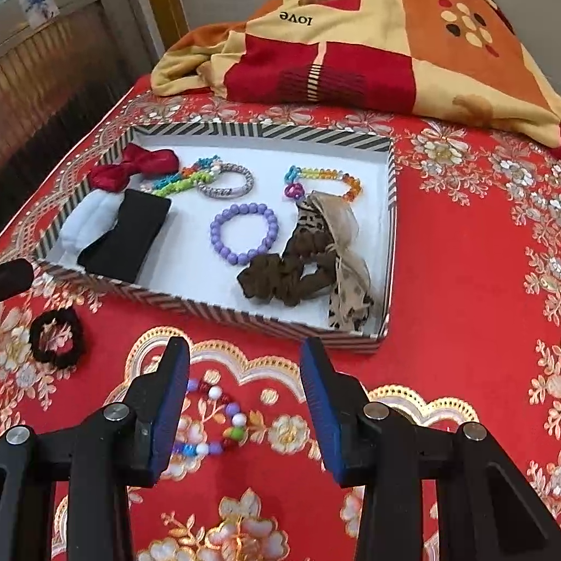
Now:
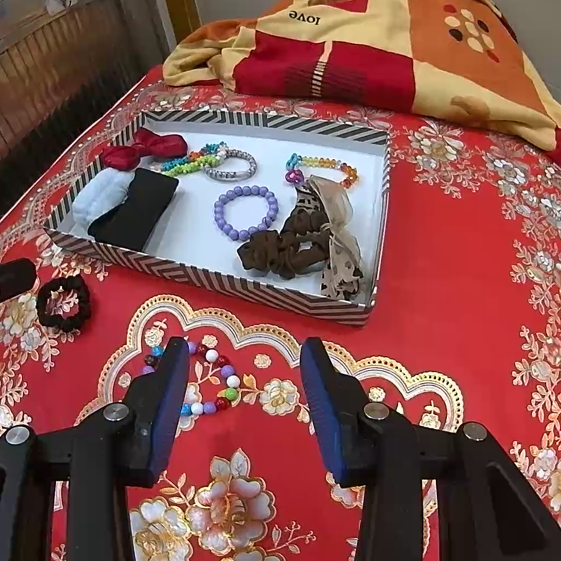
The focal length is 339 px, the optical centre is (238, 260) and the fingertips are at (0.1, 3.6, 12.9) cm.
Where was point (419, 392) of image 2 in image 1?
[435, 420]
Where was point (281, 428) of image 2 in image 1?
[292, 466]
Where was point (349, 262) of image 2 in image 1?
[358, 287]
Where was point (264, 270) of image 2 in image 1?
[267, 297]
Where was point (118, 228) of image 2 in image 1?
[109, 257]
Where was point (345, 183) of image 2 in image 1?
[349, 196]
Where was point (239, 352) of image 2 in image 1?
[244, 388]
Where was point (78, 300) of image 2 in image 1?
[72, 334]
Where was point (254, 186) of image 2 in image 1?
[252, 204]
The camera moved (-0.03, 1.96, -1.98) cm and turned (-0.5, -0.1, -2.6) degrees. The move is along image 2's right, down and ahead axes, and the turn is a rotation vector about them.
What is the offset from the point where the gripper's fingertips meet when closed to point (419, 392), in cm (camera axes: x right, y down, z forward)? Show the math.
In image 1: (435, 420)
Lens distortion: too large to triangulate
Estimated depth ~ 21.0 cm
Right of the camera ~ 13.3 cm
Down from the camera ~ 9.7 cm
Offset = (right, down, depth) - fingertips = (13.3, 9.7, 21.0) - (0.1, 3.6, 12.9) = (13.2, 6.1, 8.1) cm
Would the fingertips close on that exact spot? no
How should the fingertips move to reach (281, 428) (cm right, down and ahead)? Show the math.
In image 1: (292, 466)
Lens distortion: too large to triangulate
Estimated depth ~ 21.4 cm
Right of the camera ~ 3.0 cm
Down from the camera ~ 11.7 cm
Offset = (right, down, depth) - fingertips = (3.0, 11.7, 21.4) - (0.1, 3.6, 12.9) = (2.9, 8.1, 8.5) cm
Would the fingertips close on that exact spot? no
